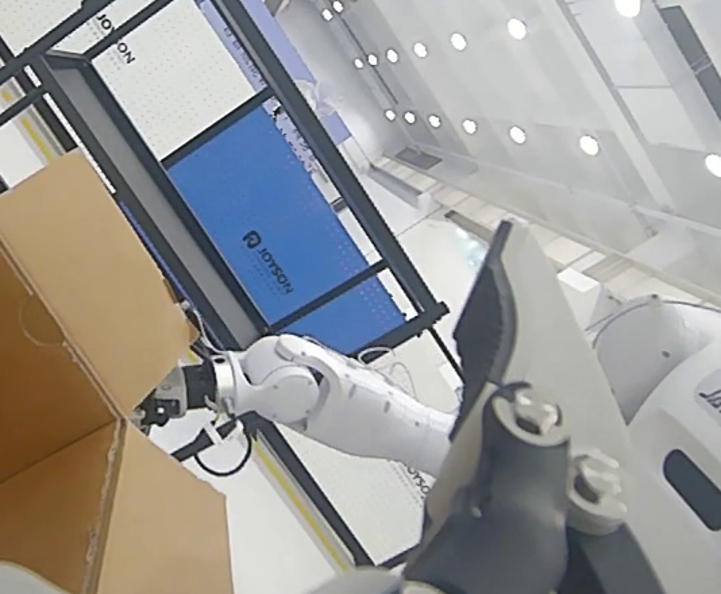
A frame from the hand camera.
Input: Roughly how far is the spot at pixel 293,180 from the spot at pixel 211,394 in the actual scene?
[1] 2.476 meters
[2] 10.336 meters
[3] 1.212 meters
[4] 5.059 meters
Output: [1]
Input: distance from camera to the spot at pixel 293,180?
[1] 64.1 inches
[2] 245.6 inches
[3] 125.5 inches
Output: [3]
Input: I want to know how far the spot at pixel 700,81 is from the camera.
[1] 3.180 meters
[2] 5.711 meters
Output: [2]
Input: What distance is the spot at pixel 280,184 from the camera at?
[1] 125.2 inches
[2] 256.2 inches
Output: [1]
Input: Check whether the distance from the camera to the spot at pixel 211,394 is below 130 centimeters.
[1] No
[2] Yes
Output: [2]
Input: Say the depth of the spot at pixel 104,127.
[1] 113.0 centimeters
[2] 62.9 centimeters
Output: [1]
